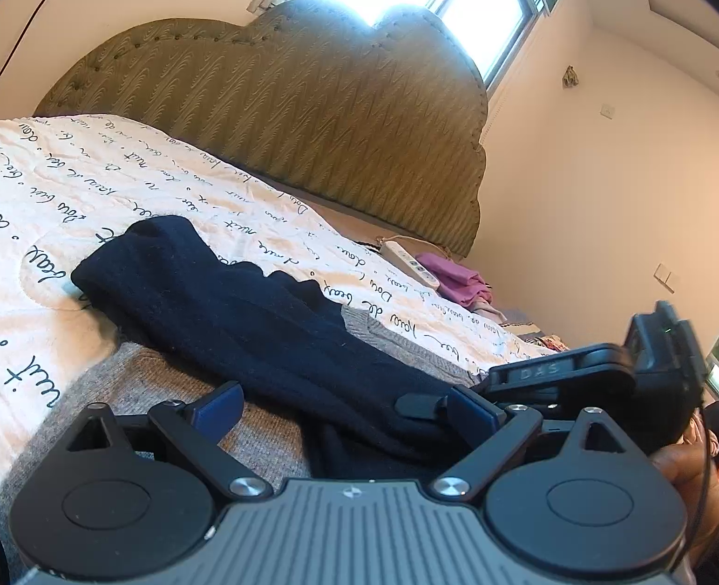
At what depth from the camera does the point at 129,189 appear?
281 mm

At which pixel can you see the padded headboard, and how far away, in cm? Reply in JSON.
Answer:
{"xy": [308, 113], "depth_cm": 86.5}

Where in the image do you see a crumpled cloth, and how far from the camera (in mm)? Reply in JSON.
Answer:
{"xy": [453, 277], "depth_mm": 909}

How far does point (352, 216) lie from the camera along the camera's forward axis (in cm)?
116.5

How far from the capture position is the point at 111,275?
0.14 m

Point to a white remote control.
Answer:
(409, 263)

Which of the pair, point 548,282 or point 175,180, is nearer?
point 175,180

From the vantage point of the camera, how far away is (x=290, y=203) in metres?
0.51

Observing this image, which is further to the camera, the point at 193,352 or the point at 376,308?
the point at 376,308

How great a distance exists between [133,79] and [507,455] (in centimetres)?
83.8

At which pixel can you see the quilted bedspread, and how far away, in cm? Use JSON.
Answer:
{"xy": [122, 179], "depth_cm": 29.2}

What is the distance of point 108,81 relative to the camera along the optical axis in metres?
0.48

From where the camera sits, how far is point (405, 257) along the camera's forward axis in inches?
33.78

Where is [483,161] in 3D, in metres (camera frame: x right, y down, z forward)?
(0.649, -0.683, 1.645)

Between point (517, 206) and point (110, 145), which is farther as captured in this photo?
point (517, 206)

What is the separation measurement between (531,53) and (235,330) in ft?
7.37

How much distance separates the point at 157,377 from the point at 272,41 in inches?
33.52

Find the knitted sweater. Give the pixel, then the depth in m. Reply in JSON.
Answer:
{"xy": [281, 337], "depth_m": 0.203}

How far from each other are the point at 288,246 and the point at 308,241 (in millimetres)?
62

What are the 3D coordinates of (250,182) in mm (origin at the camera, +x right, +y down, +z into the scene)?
(-166, -170, 495)

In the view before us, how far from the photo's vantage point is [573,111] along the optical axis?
1.80 meters

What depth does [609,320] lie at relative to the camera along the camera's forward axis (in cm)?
161.1
